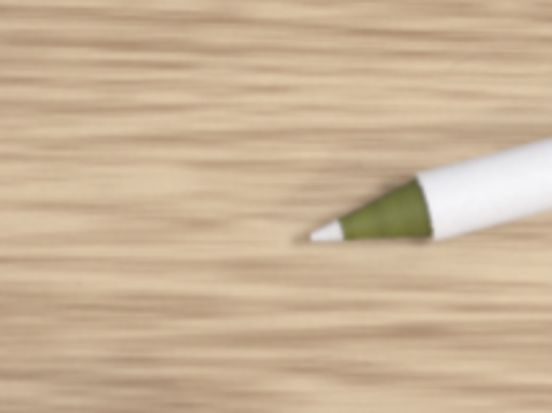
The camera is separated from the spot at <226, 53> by 19 centimetres.
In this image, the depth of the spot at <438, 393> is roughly 16 centimetres.
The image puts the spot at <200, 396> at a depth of 16 centimetres.
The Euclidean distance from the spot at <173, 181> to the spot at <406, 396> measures 5 centimetres.
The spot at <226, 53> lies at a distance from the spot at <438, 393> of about 7 centimetres.
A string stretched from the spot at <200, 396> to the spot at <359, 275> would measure 3 centimetres.
